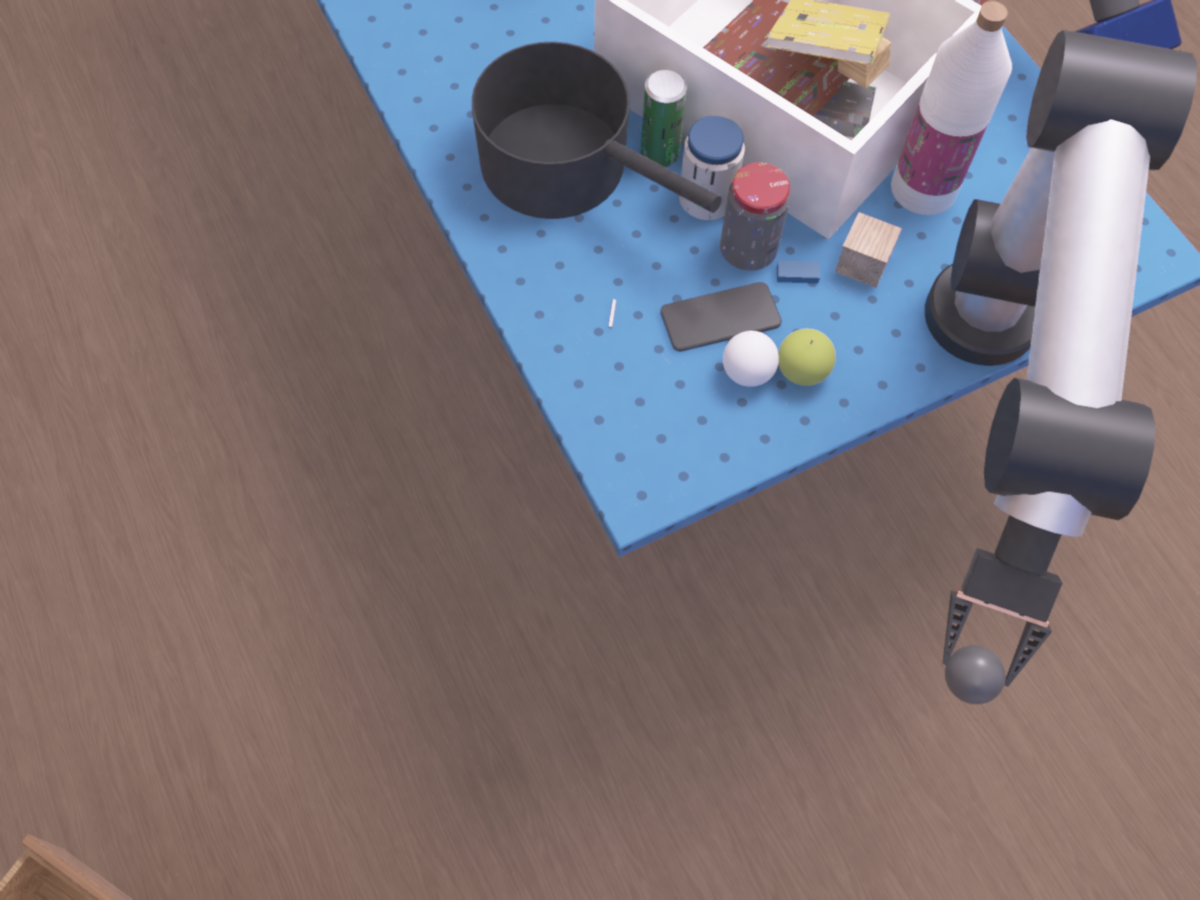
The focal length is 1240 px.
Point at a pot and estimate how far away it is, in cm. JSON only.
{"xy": [559, 125], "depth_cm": 168.9}
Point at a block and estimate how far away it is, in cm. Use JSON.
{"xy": [798, 272], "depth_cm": 157.8}
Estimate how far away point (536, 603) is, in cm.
205.8
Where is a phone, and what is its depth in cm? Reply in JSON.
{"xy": [720, 316], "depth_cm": 155.3}
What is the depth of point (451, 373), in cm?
224.8
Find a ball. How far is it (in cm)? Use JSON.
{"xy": [975, 674], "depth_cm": 117.5}
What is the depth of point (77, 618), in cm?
203.5
